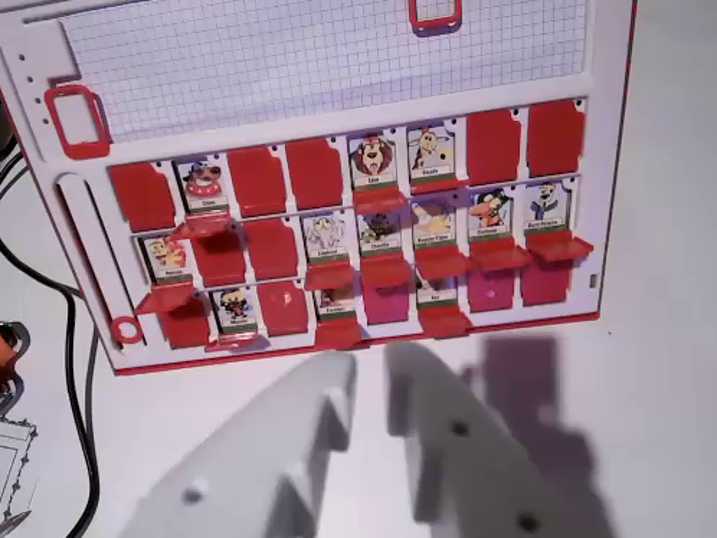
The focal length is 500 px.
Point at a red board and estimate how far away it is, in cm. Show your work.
Pixel: (36, 64)
Endpoints: (33, 174), (614, 174)
Size in the image = 614 - 33 = 581 px
Real size ≈ 30.5 cm
Depth = focal length × real size / size in the image = 500 × 30.5 / 581 = 26.2 cm
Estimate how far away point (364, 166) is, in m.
0.266
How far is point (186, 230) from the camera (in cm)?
26.4
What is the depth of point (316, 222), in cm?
28.3
